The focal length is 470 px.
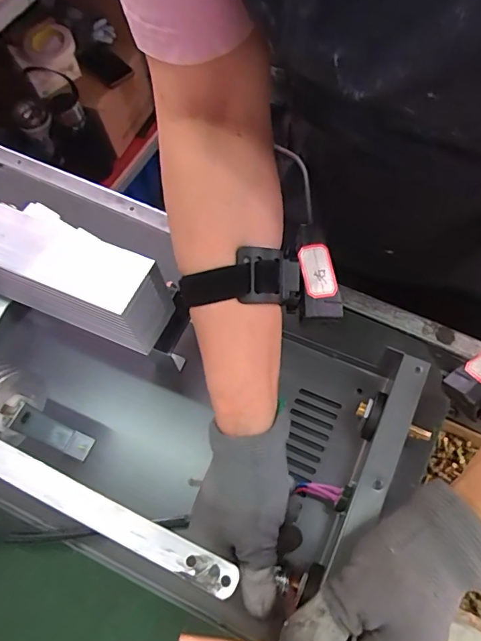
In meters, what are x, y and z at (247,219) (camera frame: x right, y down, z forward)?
(0.005, -0.063, 0.296)

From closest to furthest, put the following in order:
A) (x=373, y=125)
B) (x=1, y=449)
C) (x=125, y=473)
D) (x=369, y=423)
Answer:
(x=1, y=449), (x=373, y=125), (x=369, y=423), (x=125, y=473)

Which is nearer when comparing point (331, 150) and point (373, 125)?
point (373, 125)

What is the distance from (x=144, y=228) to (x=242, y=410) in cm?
33.5

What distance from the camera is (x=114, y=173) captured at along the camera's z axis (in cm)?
133.1

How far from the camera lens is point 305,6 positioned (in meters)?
0.180

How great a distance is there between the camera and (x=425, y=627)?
216 millimetres

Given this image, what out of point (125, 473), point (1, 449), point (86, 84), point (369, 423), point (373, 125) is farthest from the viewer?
point (86, 84)

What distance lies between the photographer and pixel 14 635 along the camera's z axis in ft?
1.160

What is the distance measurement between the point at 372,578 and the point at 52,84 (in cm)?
140.1

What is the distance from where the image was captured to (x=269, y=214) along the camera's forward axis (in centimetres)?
31.0

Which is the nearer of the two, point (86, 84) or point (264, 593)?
point (264, 593)

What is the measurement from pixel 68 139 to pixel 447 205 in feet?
3.643

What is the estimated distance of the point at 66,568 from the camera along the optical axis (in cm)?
37.3

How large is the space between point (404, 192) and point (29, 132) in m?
1.257

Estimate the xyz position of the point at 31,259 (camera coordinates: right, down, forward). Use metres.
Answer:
(-0.151, -0.044, 0.348)

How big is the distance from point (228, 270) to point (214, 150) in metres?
0.073

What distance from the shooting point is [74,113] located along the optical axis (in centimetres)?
117.9

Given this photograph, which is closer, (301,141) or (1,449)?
(1,449)

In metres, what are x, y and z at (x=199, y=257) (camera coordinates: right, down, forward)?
(-0.024, -0.039, 0.292)

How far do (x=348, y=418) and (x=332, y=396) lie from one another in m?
0.023

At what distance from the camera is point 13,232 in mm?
345

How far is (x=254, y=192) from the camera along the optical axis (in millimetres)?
300
